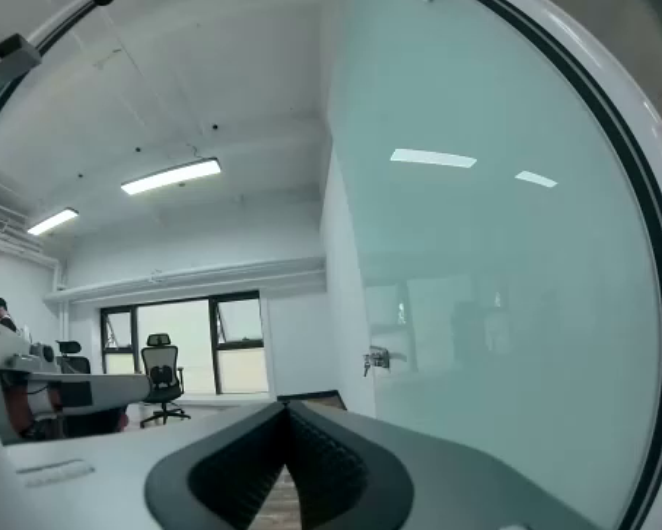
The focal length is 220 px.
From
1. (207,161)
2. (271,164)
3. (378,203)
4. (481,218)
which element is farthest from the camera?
(271,164)

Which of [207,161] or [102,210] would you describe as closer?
[207,161]

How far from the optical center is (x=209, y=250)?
3.072 m

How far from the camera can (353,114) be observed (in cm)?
84.1

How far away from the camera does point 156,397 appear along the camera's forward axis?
1743mm

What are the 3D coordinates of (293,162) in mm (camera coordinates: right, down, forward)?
(-471, -1410, 2895)

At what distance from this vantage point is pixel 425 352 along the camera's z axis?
546mm

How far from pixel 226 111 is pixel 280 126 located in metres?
0.618

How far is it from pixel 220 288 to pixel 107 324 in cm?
263.1

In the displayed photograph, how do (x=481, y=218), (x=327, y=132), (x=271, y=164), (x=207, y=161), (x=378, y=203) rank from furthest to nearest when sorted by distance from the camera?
1. (x=271, y=164)
2. (x=327, y=132)
3. (x=207, y=161)
4. (x=378, y=203)
5. (x=481, y=218)

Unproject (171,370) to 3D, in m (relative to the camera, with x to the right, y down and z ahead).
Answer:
(-2.067, 1.367, 2.197)

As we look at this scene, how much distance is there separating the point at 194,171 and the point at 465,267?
2.405 m

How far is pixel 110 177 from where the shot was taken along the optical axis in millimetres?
1993

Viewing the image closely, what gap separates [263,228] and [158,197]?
1.741 metres

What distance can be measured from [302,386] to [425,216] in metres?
3.077

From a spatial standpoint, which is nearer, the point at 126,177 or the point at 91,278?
the point at 126,177

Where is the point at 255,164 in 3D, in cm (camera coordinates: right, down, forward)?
(-95.7, -137.4, 273.5)

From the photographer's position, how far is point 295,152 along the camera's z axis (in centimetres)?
270.6

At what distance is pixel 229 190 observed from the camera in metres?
3.094

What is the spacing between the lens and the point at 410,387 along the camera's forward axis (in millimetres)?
606

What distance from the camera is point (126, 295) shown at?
2.797 meters

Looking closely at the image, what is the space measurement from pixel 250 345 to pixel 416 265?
318.7cm

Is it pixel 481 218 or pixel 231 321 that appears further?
pixel 231 321
